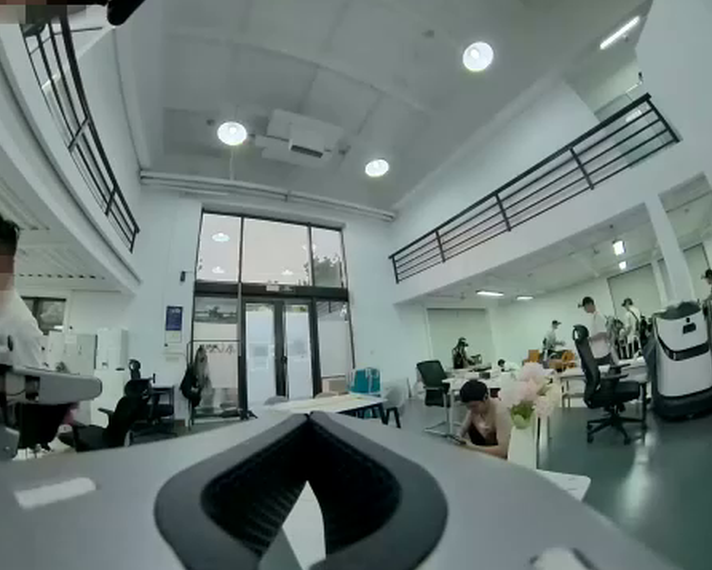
### Checking: how far is the spot at pixel (387, 193) from my camera right now? I need it in m.
Roughly 6.41 m.

### Camera distance of the spot at pixel (363, 83)? I need it in m.
Roughly 3.90 m.

### Who's closer to the camera, the spot at pixel (93, 331) or the spot at pixel (257, 240)?
I'd say the spot at pixel (93, 331).

### Find the distance between the spot at pixel (144, 431) and the camera. I need it in m.
About 2.24 m from the camera.

### Report the point-to-point distance between the spot at pixel (257, 240) and the spot at pixel (363, 83). I need it in m.
They're about 3.86 m apart.

